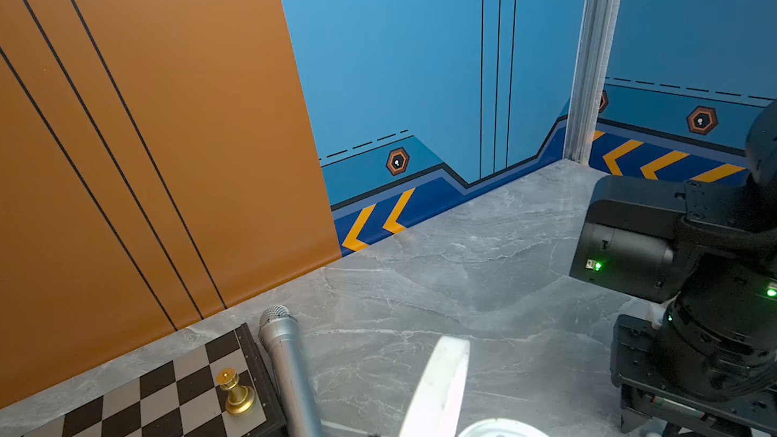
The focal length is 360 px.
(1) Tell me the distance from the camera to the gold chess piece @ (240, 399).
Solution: 35.3 centimeters
